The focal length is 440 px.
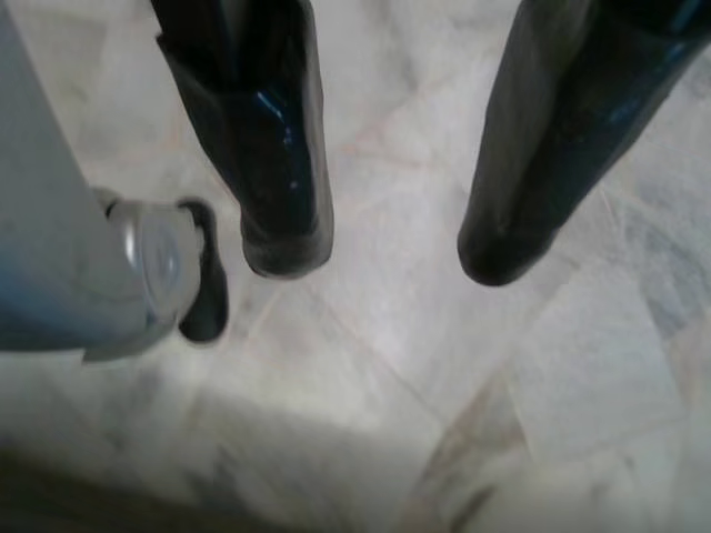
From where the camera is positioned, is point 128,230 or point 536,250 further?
point 128,230

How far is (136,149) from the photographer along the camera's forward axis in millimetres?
556

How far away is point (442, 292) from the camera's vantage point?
23.76 inches

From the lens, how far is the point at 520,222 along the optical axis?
0.074 meters

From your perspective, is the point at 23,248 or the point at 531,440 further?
the point at 531,440

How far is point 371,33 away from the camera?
59.1cm

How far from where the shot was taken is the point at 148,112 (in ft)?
1.838

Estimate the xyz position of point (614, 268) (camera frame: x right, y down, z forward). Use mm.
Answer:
(372, -5, 627)

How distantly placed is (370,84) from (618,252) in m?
0.426

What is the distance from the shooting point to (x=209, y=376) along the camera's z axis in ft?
1.879

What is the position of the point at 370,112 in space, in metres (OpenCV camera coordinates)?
(0.018, -0.214, 0.587)

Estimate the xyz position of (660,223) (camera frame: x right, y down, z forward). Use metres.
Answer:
(0.449, -0.072, 0.642)

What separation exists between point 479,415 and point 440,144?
0.379m

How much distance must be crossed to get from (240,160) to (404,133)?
0.567 m

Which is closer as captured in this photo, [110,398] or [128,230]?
[128,230]

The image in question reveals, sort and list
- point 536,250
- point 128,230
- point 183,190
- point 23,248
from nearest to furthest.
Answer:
point 536,250 → point 23,248 → point 128,230 → point 183,190

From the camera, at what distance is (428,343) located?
1.973 ft

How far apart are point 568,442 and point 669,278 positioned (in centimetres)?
28.5

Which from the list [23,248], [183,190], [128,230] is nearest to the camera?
[23,248]

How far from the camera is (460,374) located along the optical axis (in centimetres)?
60.5

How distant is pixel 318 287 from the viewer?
23.05 inches

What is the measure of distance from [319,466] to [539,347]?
34.5 centimetres

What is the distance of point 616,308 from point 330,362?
1.364ft
